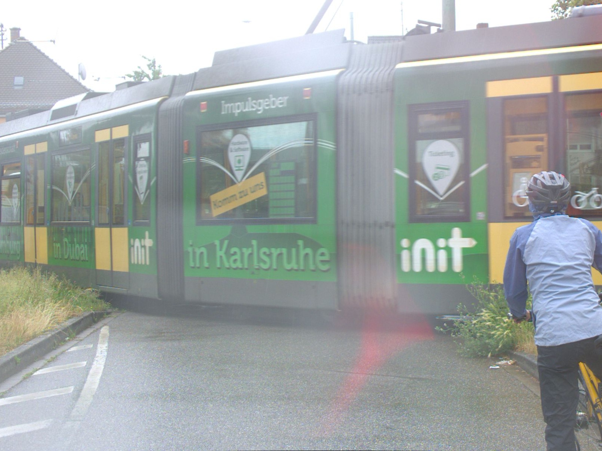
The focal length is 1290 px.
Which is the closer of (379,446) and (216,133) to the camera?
(379,446)

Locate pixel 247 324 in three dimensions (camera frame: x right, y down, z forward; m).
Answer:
(-0.68, 1.27, 16.57)

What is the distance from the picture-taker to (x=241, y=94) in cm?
1598

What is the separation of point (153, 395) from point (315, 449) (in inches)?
94.9

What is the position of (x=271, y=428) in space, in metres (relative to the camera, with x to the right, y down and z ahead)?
(-0.20, 1.36, 8.69)

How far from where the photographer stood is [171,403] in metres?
9.81

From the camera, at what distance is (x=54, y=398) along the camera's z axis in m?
9.88

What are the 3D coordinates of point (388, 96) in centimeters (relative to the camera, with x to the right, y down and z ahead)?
(96, -141, 1419)

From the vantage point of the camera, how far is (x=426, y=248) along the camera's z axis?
45.4ft

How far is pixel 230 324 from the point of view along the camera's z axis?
16616mm

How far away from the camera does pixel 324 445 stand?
7.99 metres

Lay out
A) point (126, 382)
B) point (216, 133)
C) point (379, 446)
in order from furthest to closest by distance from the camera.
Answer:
point (216, 133), point (126, 382), point (379, 446)

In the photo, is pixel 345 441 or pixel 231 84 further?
pixel 231 84

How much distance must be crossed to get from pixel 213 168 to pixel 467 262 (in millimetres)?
4066

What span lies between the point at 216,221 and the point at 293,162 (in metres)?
1.46

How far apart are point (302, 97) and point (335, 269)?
2.02 meters

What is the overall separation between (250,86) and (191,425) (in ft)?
25.2

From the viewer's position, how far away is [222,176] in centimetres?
1583

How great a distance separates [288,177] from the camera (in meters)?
15.4

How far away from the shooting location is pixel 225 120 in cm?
1625

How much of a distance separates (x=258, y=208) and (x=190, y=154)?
155 centimetres

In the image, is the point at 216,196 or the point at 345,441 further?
the point at 216,196

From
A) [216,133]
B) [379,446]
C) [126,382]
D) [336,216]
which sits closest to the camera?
[379,446]
